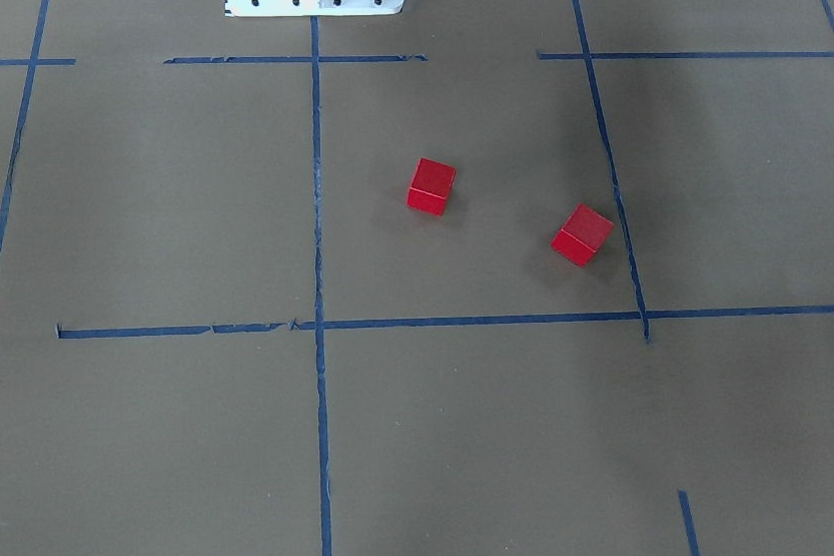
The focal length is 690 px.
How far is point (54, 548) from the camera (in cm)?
72.5
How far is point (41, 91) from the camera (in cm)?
95.7
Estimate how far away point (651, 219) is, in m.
0.92
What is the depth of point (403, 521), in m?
0.75
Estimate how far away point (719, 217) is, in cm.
92.2
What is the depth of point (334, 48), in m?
1.01
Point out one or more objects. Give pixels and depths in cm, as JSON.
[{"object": "red block", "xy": [431, 187], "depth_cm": 86.3}]
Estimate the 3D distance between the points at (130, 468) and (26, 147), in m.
0.45
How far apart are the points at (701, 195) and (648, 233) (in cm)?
9.8
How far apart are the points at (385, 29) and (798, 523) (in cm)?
81.4
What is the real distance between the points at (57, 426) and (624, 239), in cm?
72.5
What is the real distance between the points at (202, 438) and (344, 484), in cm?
16.8
